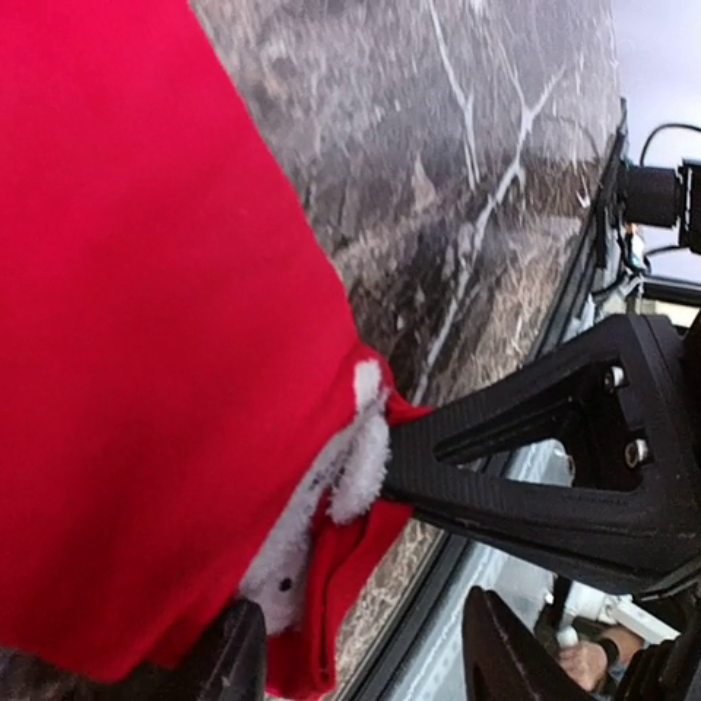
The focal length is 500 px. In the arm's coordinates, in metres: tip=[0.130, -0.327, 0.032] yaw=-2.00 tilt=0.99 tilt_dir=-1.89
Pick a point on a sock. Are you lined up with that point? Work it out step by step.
Sock: pixel (88, 322)
Where the gripper would land if lowered straight down: (308, 587)
Gap right in the picture ~ -0.030 m
Gap up in the picture ~ 0.064 m
Picture right, in the arm's axes = (cos(yaw), sin(yaw)) = (cos(-2.00), sin(-2.00)) = (-0.416, -0.909)
Picture up, in the arm's axes = (-sin(yaw), cos(yaw)) = (0.909, -0.416)
Move = gap right * picture right + gap up * picture up = -0.030 * (-0.416, -0.909) + 0.064 * (0.909, -0.416) = (0.071, 0.001) m
Goal = tip + move = (0.130, -0.327) + (0.071, 0.001) = (0.201, -0.326) m
Distance to move = sqrt(0.071**2 + 0.001**2) = 0.071 m
Lined up (within 0.02 m)? 0.071 >= 0.02, so no
